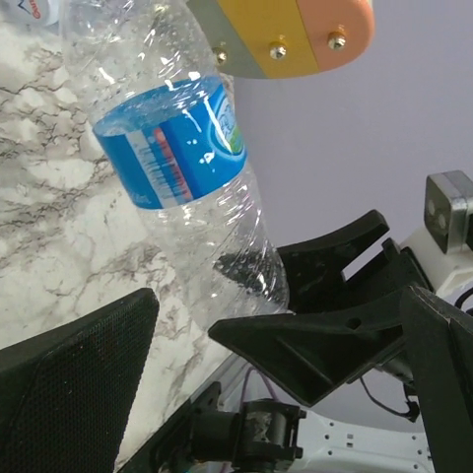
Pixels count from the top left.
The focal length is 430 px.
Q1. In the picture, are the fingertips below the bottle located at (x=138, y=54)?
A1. yes

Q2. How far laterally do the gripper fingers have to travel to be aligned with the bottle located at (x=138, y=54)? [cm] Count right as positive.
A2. -5.5

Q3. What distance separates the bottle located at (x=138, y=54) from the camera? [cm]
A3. 16.9

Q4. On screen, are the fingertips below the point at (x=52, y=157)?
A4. yes

